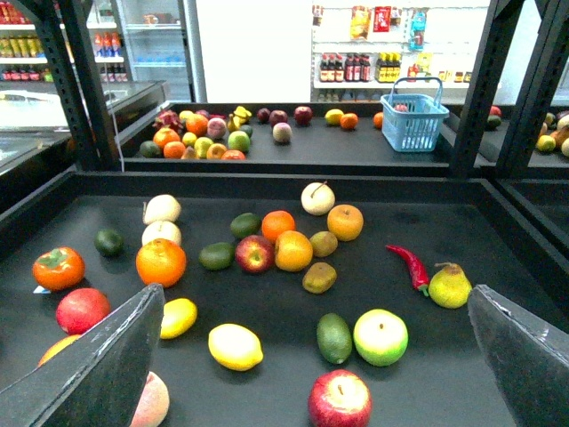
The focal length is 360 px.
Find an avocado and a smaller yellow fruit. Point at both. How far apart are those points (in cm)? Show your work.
Avocado: at (334, 338), depth ≈ 56.0 cm
Smaller yellow fruit: at (178, 318), depth ≈ 60.1 cm
Gap across the image ≈ 26.1 cm
Depth gap = 60.1 − 56.0 = 4.1 cm
Distance = √(gap across the image² + depth gap²) = √(26.1² + 4.1²) = 26.4 cm
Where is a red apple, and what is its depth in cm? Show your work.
Location: (340, 399)
Opposite edges: (308, 398), (371, 398)
Span in pixels = 371 − 308 = 63 px
Physical span ≈ 8.1 cm
Depth = focal length × physical span / span in pixels = 360 × 8.1 / 63 = 46.3 cm
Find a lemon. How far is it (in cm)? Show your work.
Location: (235, 346)
Opposite edges: (208, 347), (261, 347)
Span in pixels = 261 − 208 = 53 px
Physical span ≈ 8.5 cm
Depth = focal length × physical span / span in pixels = 360 × 8.5 / 53 = 57.7 cm
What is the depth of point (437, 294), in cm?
65.3
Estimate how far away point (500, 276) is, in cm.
73.7
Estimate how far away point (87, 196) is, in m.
1.09
